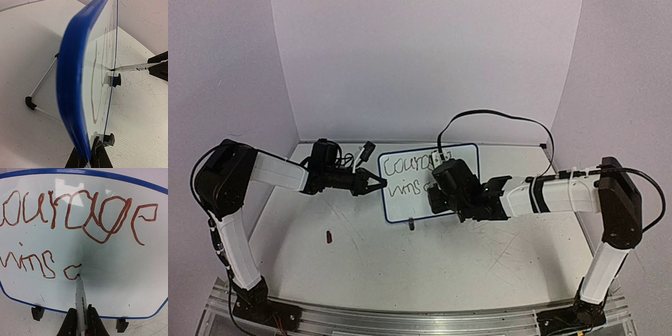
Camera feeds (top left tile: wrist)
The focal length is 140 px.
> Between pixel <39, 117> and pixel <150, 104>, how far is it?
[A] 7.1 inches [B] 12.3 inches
B
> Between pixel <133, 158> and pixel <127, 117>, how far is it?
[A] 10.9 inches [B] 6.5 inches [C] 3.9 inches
C
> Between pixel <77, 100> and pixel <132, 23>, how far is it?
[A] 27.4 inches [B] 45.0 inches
A
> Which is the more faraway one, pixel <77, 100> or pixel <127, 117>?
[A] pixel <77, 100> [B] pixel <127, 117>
B
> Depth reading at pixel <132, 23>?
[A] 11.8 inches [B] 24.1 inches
B
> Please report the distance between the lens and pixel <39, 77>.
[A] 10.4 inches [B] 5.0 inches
A
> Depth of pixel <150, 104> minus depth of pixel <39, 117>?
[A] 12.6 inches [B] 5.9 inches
B
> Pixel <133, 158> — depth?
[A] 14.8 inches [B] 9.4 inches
B
